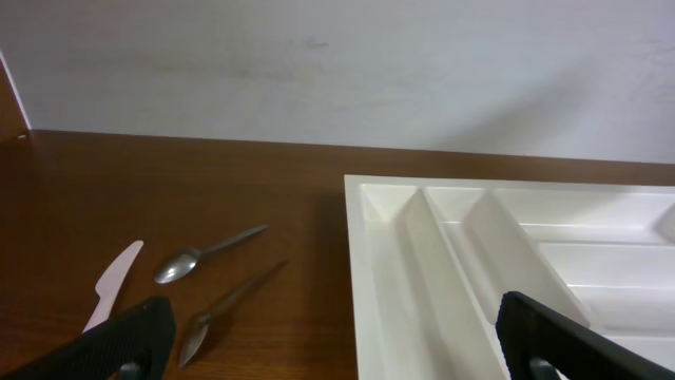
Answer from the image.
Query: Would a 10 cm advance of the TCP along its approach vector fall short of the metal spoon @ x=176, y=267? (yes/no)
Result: Yes
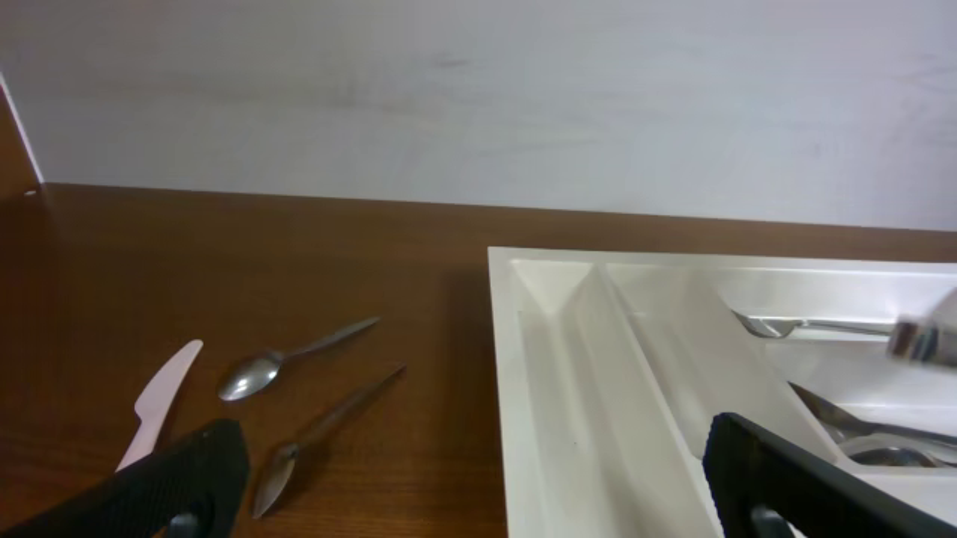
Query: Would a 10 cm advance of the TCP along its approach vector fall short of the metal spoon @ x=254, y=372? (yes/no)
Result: Yes
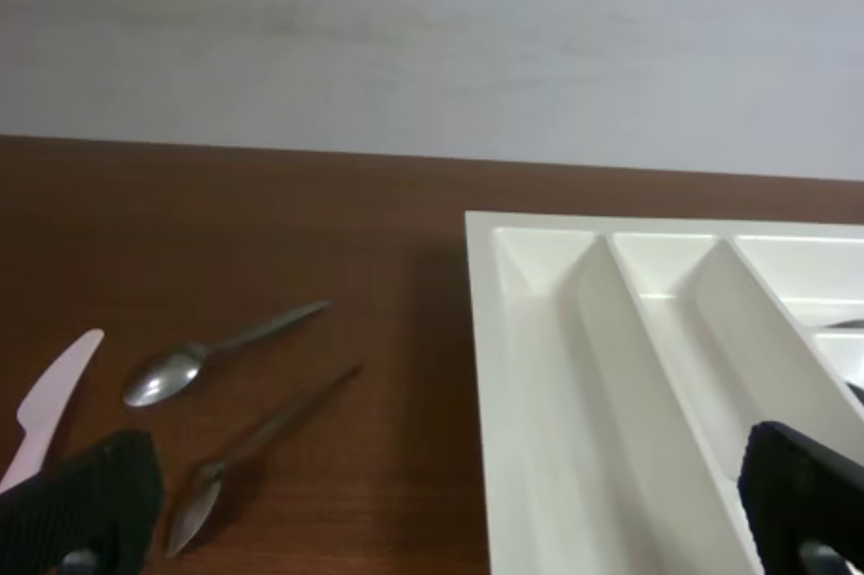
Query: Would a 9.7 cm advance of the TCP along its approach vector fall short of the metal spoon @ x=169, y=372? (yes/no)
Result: Yes
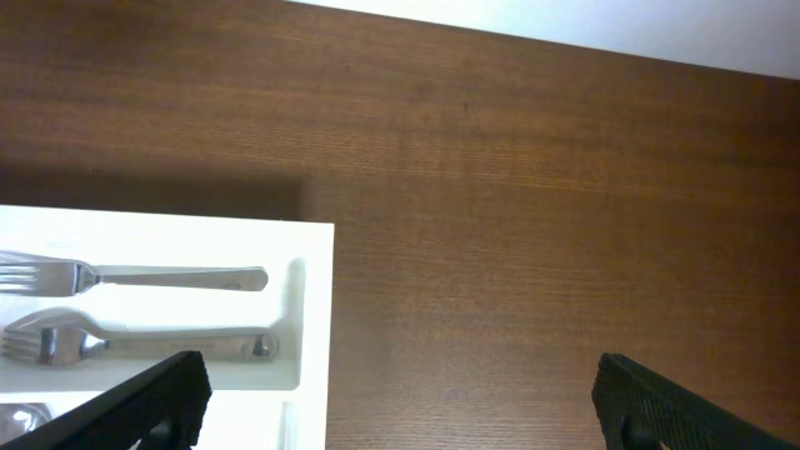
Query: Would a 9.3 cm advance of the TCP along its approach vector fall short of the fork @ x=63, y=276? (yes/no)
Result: Yes
